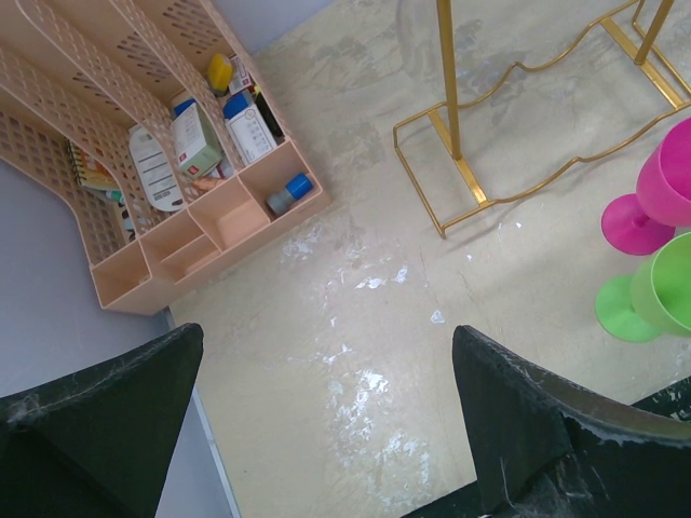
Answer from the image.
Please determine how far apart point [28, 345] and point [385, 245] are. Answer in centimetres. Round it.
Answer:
approx 42 centimetres
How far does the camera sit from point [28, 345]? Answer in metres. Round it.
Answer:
0.44 metres.
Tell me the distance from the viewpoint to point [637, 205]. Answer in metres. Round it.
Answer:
Approximately 0.48 metres.
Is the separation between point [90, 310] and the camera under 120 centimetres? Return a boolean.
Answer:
True
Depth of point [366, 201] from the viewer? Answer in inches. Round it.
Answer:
Looks like 23 inches.
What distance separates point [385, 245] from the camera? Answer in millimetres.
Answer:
Looks like 557 millimetres.
